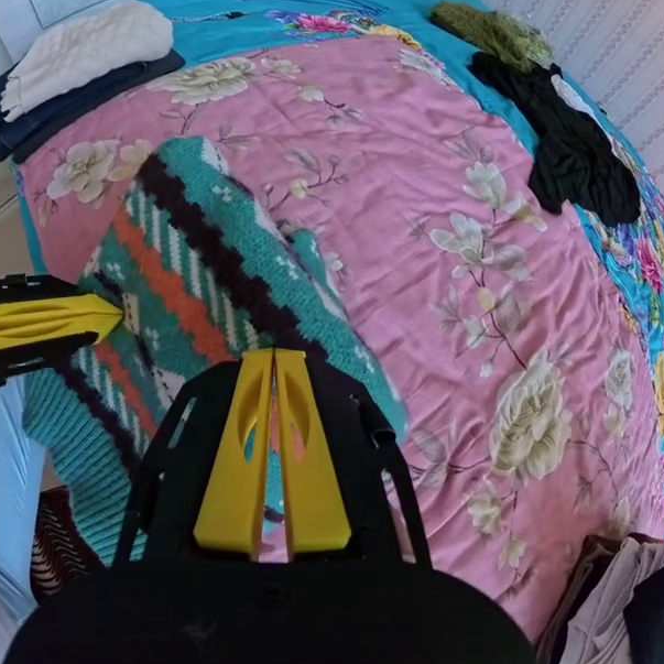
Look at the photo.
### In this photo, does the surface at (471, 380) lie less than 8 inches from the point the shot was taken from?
No.

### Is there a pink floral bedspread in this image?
Yes.

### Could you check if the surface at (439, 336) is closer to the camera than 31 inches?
Yes.

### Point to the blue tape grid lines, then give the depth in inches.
No blue tape grid lines in view.

